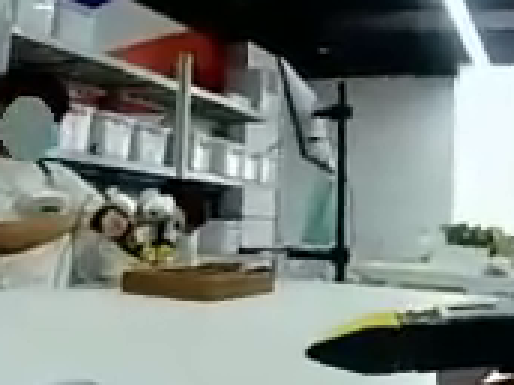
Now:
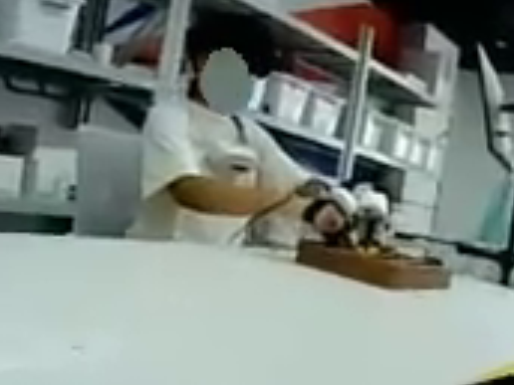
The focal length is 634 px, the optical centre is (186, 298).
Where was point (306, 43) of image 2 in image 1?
[125, 79]
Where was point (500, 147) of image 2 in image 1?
[314, 152]
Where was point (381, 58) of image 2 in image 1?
[202, 82]
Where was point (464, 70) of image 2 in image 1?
[281, 82]
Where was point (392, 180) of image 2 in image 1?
[229, 198]
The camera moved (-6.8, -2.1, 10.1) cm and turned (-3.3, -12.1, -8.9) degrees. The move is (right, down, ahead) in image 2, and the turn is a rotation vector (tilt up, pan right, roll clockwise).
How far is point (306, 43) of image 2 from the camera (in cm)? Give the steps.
In image 1: (125, 79)
Lens distortion: too large to triangulate
Depth by eye ≈ 338.8 cm
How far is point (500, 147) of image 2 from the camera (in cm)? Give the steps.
In image 1: (314, 152)
Lens distortion: too large to triangulate
Depth by eye ≈ 185.2 cm
